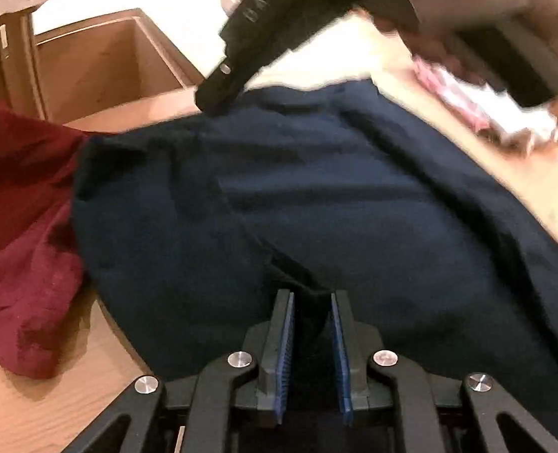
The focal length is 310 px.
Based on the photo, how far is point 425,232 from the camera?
16.9 cm

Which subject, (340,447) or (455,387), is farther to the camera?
(340,447)

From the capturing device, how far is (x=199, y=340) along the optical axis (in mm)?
128

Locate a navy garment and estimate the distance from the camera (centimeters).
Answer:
(368, 204), 18.0 centimeters

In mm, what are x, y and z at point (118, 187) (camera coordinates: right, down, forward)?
(-106, -24, 180)

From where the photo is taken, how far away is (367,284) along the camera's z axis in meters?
0.148

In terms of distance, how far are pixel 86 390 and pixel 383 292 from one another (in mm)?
170

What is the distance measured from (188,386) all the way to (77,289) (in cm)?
11.7

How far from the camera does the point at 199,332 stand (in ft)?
0.426

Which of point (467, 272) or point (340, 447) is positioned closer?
point (340, 447)

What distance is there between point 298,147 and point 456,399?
0.598 feet

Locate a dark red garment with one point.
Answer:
(7, 240)

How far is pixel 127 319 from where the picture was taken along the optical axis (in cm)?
13.3

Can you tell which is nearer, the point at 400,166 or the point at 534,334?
the point at 534,334

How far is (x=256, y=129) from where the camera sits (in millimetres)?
221

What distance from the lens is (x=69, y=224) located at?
0.158 metres

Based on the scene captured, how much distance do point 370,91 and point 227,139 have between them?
0.508 ft

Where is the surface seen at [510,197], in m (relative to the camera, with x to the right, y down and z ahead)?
(0.179, -0.021, 0.187)

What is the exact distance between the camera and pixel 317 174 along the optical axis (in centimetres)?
19.4
